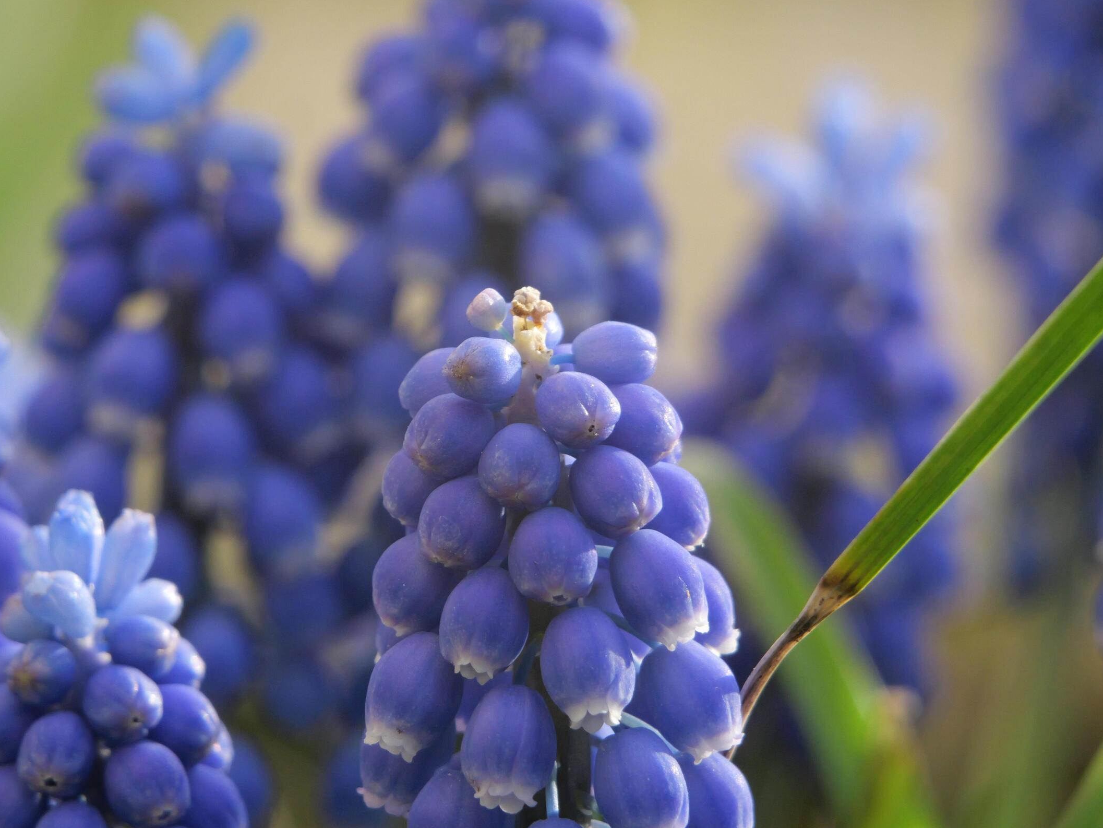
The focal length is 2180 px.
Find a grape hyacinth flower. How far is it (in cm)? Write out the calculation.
Location: (212, 389)
Edges: (136, 29), (267, 781)
Size in pixels = √((267 - 136)² + (781 - 29)²) = 763 px
Actual size ≈ 4.7 cm
Distance from the camera = focal length · actual size / size in pixels = 2180 · 4.7 / 763 = 13.4 cm
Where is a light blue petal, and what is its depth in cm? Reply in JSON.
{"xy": [125, 557], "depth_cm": 10.4}
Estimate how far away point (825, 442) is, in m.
0.156
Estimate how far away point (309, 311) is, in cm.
14.0
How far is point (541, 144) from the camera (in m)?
0.136
